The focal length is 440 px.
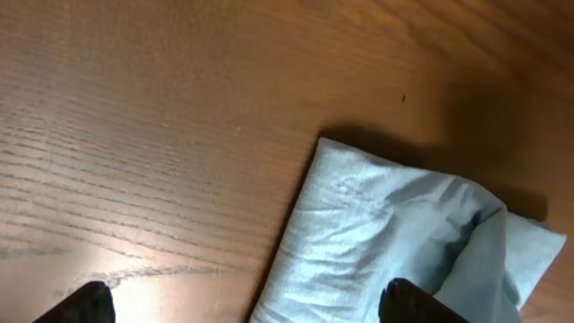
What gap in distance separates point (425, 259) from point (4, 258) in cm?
26.2

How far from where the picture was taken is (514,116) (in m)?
0.349

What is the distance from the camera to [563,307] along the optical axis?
439 mm

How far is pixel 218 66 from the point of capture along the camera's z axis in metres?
0.262

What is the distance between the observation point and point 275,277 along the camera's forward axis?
288 millimetres

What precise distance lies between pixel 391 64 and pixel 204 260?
182 mm

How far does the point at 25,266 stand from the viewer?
0.852 feet

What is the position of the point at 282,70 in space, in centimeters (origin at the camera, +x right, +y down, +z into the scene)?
(-0.4, -5.7, 27.7)

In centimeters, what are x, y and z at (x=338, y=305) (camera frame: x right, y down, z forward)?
(3.1, 9.1, 28.6)

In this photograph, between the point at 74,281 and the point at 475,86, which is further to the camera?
the point at 475,86

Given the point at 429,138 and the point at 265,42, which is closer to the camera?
the point at 265,42

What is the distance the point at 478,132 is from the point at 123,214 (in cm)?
26.1

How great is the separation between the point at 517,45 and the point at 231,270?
26.0 cm

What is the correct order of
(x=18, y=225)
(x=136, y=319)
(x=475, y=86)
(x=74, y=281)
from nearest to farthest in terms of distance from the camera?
(x=18, y=225), (x=74, y=281), (x=136, y=319), (x=475, y=86)

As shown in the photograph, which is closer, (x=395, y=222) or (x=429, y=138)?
(x=395, y=222)

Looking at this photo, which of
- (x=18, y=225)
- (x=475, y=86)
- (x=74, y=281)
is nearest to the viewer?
(x=18, y=225)

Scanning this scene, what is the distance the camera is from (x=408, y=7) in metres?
0.292

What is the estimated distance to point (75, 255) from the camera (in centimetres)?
26.8

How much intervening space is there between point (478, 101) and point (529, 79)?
1.82 inches

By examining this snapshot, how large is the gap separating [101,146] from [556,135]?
0.345 m

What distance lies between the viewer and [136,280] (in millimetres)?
287

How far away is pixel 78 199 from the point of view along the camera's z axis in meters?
0.258

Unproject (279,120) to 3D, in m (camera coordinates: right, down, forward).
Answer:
(-0.006, -0.027, 0.286)
